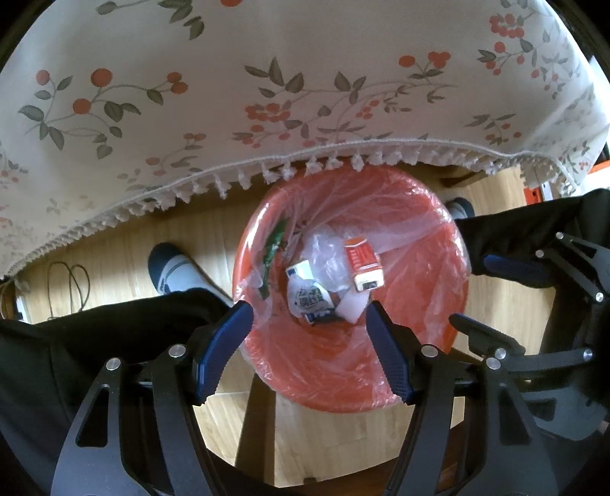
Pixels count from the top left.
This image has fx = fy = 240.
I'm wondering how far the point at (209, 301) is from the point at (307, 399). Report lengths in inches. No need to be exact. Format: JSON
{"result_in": 9}
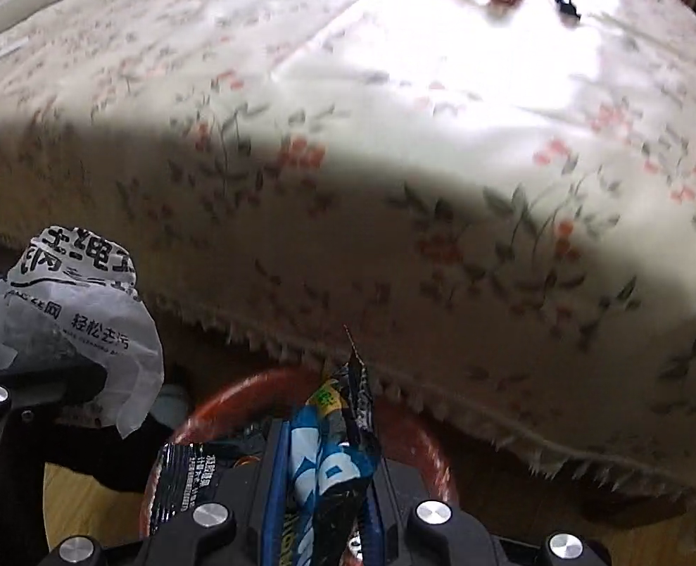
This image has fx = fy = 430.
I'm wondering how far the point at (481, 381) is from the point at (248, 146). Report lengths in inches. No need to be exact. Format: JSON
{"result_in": 9}
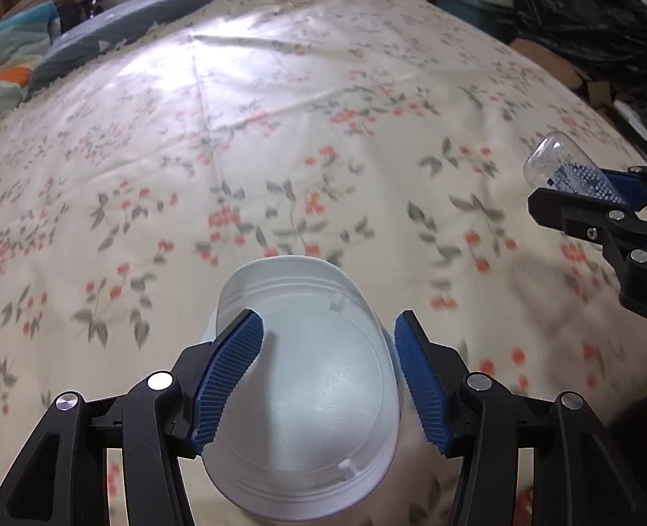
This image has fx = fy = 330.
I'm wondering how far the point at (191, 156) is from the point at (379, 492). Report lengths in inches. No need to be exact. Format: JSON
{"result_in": 12}
